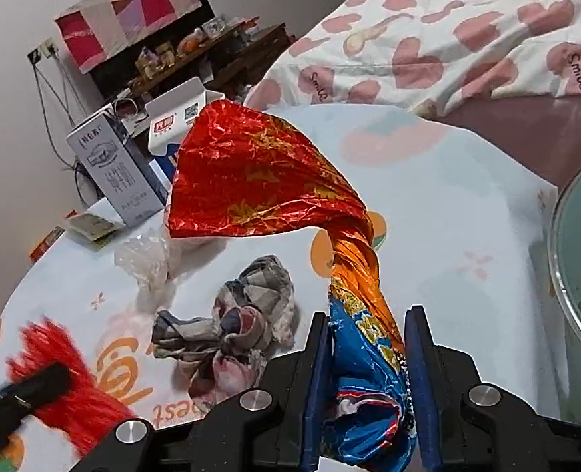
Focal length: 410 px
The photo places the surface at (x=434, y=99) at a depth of 69.2 centimeters.
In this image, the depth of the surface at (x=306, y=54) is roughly 91.8 centimeters.
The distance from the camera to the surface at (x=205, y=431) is 7.0 centimeters.
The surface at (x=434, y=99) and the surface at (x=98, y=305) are 63.8 centimeters apart.
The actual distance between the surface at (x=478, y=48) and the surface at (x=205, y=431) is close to 76.4 centimeters.
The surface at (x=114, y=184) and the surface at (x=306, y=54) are 65.7 centimeters apart.
